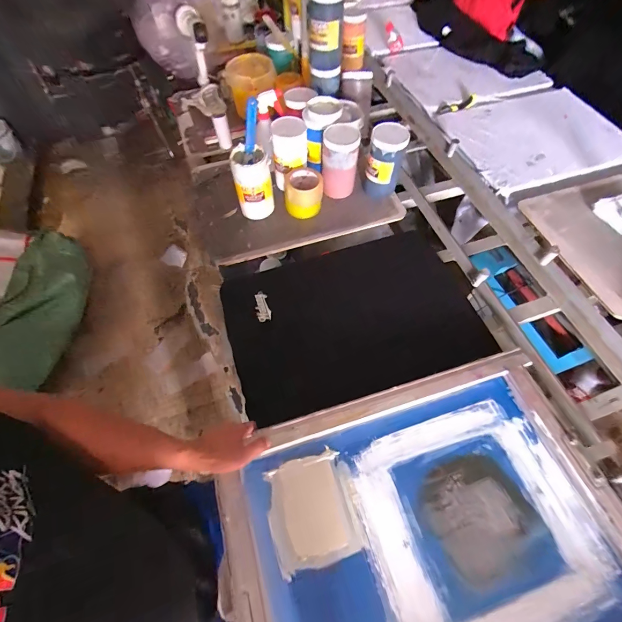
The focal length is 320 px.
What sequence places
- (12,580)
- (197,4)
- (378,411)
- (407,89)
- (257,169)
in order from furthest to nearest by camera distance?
(197,4), (407,89), (257,169), (378,411), (12,580)

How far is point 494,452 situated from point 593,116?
1.337 metres

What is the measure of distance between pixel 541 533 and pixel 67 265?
1.873 meters

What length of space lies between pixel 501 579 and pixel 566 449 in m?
0.250

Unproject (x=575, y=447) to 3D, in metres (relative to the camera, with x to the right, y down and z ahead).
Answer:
(0.475, 0.245, 0.577)

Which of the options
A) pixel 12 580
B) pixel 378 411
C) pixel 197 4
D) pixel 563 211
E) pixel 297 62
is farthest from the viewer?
pixel 197 4

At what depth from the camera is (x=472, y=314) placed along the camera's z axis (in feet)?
2.975

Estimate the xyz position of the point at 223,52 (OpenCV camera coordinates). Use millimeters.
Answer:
(-381, -1123, 1396)

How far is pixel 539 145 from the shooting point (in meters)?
1.099

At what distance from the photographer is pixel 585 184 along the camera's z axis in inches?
39.74

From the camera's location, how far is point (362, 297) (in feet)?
2.995

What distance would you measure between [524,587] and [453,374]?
0.336 metres

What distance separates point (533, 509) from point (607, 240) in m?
0.736

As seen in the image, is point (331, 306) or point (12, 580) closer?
point (12, 580)

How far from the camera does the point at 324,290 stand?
2.934 ft

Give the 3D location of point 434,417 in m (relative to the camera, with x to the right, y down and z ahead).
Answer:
(0.243, 0.211, 0.633)

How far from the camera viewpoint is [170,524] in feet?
1.607

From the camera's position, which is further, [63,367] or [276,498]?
[63,367]

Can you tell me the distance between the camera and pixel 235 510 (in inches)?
21.10

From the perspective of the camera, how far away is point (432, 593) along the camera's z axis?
491 millimetres

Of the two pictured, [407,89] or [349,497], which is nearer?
[349,497]

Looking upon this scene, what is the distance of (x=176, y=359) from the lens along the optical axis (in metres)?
1.589

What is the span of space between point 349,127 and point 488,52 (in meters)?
1.163
